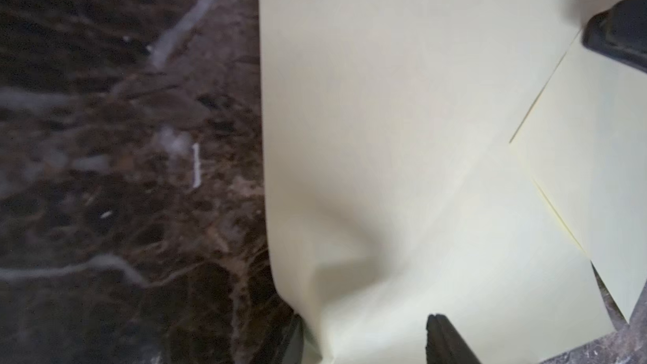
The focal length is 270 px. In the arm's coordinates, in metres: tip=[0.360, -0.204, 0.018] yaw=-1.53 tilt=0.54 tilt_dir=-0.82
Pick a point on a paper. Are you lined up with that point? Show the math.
Paper: pixel (611, 140)
Going straight down, the gripper lands at: (351, 309)
Gap right in the image ≈ 0.171 m
Gap up in the image ≈ 0.062 m
Image right, in the arm's axes = (cos(yaw), sin(yaw)) = (cos(-1.53), sin(-1.53)) = (0.041, -0.999)
Image up, in the arm's axes = (-sin(yaw), cos(yaw)) = (0.999, 0.041)
Move = gap right · image right + gap up · image up = 0.171 · (0.041, -0.999) + 0.062 · (0.999, 0.041) = (0.069, -0.168) m
Goal = tip + move = (0.360, -0.204) + (0.069, -0.168) = (0.429, -0.372) m
Length of the move = √(0.069² + (-0.168)²) = 0.182 m
Lined up (within 0.02 m)? 0.182 ≥ 0.02, so no
